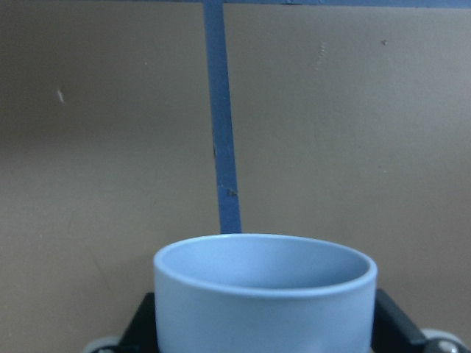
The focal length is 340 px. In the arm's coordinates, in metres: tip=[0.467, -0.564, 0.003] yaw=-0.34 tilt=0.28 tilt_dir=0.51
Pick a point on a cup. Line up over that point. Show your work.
Cup: pixel (261, 309)
Spot straight below the gripper: (262, 300)
Offset right in the picture ≈ -0.015 m
Offset up in the picture ≈ 0.013 m (as if seen from straight overhead; perspective puts the point's pixel below the landing spot)
Picture right, in the arm's axes = (cos(yaw), sin(yaw)) = (cos(-0.34), sin(-0.34)) = (0.943, -0.333)
Picture up, in the arm's axes = (-sin(yaw), cos(yaw)) = (0.333, 0.943)
Move = offset right × picture right + offset up × picture up = -0.015 × (0.943, -0.333) + 0.013 × (0.333, 0.943) = (-0.010, 0.017) m
Target = tip + move = (0.467, -0.564) + (-0.010, 0.017) = (0.457, -0.547) m
Length of the move = √((-0.010)² + 0.017²) = 0.01972 m
Lined up before moving (within 0.02 m)? 0.01972 < 0.02, so yes
